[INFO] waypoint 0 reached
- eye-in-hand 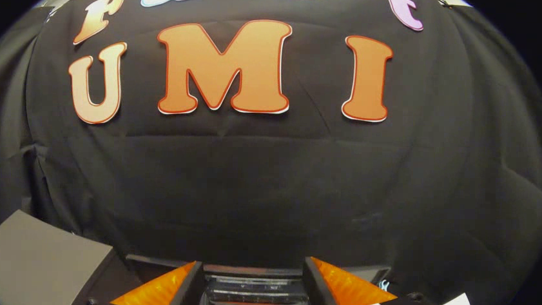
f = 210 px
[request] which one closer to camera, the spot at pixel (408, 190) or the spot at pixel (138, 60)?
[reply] The spot at pixel (138, 60).
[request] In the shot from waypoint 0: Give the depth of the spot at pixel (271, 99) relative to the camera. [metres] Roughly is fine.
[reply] About 0.54 m.
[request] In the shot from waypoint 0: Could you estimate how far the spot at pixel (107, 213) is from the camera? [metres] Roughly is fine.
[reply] About 0.68 m.
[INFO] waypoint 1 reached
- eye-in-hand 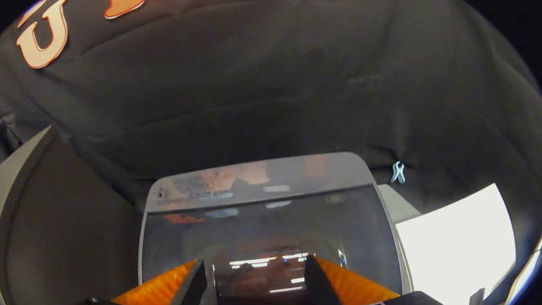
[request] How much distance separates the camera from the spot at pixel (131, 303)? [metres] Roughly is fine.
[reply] About 0.06 m.
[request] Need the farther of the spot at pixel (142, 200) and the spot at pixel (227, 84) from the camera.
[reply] The spot at pixel (142, 200).
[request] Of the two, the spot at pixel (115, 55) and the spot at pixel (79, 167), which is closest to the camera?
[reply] The spot at pixel (79, 167).
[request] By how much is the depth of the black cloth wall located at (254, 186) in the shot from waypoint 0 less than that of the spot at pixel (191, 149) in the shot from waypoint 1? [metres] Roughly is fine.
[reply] 0.12 m.
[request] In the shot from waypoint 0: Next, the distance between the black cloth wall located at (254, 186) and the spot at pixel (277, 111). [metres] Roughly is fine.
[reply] About 0.26 m.
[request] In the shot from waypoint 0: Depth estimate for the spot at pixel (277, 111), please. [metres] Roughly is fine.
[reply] About 0.55 m.
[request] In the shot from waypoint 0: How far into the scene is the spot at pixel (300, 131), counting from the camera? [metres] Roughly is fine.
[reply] About 0.58 m.
